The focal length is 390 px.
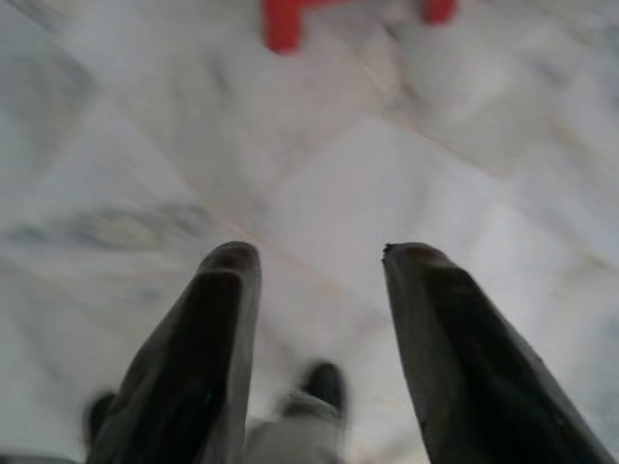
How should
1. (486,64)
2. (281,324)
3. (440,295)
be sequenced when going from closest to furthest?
(440,295) → (281,324) → (486,64)

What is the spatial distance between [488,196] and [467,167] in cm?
6.2

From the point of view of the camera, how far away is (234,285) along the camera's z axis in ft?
0.240

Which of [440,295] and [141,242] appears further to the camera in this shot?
[141,242]

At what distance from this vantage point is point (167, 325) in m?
0.065

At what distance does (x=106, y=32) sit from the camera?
2.556 feet

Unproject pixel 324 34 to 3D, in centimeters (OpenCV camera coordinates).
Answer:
(2.7, -36.5, 74.1)

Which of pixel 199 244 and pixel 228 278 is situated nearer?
pixel 228 278

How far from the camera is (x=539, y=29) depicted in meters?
0.771

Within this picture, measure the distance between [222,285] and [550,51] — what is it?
0.919 metres

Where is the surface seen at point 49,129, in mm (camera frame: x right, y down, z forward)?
(-511, -192, 765)

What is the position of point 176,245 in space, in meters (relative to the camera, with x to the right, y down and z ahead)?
(-0.229, 0.032, 0.671)

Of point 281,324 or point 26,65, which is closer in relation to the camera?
point 281,324

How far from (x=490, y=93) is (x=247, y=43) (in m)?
0.476

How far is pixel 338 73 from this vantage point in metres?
0.722

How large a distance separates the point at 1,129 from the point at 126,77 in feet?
0.880

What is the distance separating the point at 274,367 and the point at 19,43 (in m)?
0.807

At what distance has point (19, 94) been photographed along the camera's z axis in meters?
0.776

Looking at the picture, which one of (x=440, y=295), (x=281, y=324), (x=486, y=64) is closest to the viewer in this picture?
(x=440, y=295)

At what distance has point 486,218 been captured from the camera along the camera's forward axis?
657 millimetres

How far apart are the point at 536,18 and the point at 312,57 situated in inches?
17.86

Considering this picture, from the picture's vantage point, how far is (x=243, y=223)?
0.669 m

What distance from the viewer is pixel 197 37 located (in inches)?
30.29
